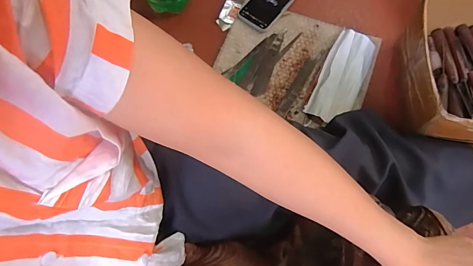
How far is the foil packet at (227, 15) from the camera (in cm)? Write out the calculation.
Edges: (235, 1), (221, 30)
True span ≈ 7.1 cm
Apparent span = √((235 - 221)² + (30 - 1)²) = 32 px
Focal length ≈ 350 px
Distance = focal length × true span / apparent span = 350 × 7.1 / 32 = 77.7 cm
